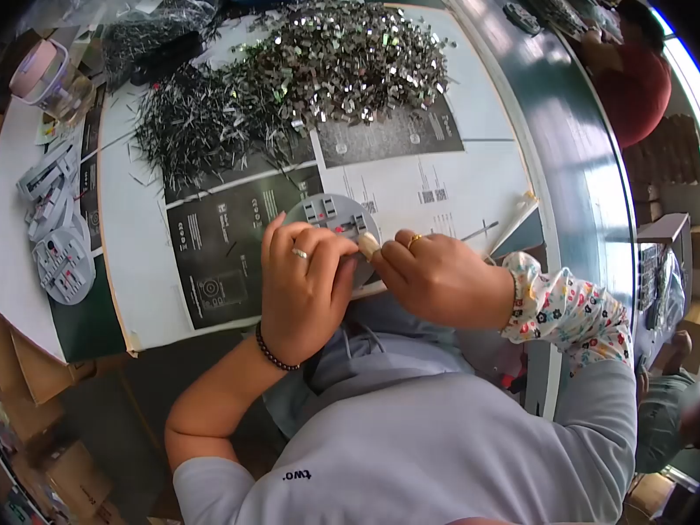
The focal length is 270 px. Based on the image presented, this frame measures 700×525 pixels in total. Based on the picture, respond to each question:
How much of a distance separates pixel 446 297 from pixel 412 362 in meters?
0.209

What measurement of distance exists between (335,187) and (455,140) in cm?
17.1

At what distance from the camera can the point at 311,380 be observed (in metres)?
0.380

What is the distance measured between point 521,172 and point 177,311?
19.21 inches

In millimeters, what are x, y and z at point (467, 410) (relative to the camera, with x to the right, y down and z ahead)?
(97, 119, 179)

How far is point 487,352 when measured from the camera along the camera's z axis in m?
1.396

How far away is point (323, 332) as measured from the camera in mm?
232

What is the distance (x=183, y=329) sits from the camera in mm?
259

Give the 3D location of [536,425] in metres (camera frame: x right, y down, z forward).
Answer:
(0.155, 0.130, 0.148)

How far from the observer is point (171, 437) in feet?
0.707

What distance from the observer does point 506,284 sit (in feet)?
0.696

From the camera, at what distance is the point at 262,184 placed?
27.0 centimetres

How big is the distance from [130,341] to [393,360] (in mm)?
369

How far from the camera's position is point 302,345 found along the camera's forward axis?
227 millimetres

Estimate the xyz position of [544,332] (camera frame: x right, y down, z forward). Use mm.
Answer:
(190, 64, 203)

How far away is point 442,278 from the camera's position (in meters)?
0.202
